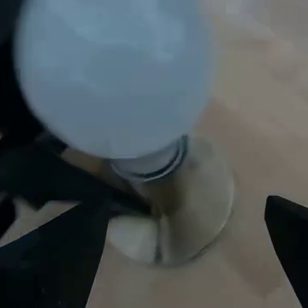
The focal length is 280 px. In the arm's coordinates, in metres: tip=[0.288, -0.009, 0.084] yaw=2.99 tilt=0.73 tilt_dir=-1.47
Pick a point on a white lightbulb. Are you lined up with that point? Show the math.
White lightbulb: at (110, 78)
Spot straight below the gripper: (204, 227)
Offset right in the picture: about -0.016 m
Offset up in the picture: about 0.032 m
Picture right, in the arm's axes = (cos(yaw), sin(yaw)) = (cos(2.99), sin(2.99)) = (-0.989, 0.151)
Picture up, in the arm's axes = (-sin(yaw), cos(yaw)) = (-0.151, -0.989)
Move = offset right * picture right + offset up * picture up = -0.016 * (-0.989, 0.151) + 0.032 * (-0.151, -0.989) = (0.011, -0.034) m
Goal = tip + move = (0.288, -0.009) + (0.011, -0.034) = (0.299, -0.043) m
Distance to move = sqrt(0.011^2 + (-0.034)^2) = 0.036 m
Lined up (within 0.02 m)? 0.036 >= 0.02, so no
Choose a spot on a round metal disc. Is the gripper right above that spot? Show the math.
Round metal disc: at (204, 201)
Spot straight below the gripper: (204, 227)
Offset right in the picture: about 0.001 m
Offset up in the picture: about 0.019 m
Picture right, in the arm's axes = (cos(yaw), sin(yaw)) = (cos(2.99), sin(2.99)) = (-0.989, 0.151)
Picture up, in the arm's axes = (-sin(yaw), cos(yaw)) = (-0.151, -0.989)
Move = offset right * picture right + offset up * picture up = 0.001 * (-0.989, 0.151) + 0.019 * (-0.151, -0.989) = (-0.004, -0.019) m
Goal = tip + move = (0.288, -0.009) + (-0.004, -0.019) = (0.284, -0.028) m
Distance to move = sqrt((-0.004)^2 + (-0.019)^2) = 0.019 m
Lined up (within 0.02 m)? 0.019 < 0.02, so yes
